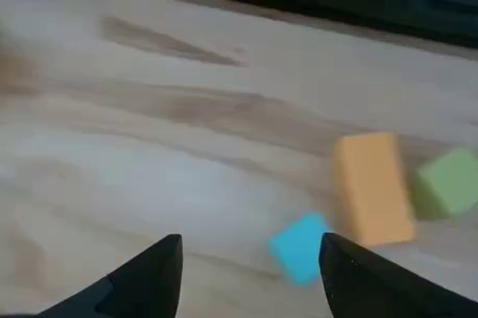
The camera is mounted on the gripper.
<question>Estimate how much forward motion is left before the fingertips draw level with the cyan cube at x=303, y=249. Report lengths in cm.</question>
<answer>approximately 6.2 centimetres</answer>
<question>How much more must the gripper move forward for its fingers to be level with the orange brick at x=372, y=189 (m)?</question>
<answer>approximately 0.076 metres</answer>
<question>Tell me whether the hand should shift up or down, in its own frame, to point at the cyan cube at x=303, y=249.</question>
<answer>down</answer>
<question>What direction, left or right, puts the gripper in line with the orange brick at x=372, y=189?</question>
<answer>right</answer>
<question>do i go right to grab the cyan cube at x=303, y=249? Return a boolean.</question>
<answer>true</answer>
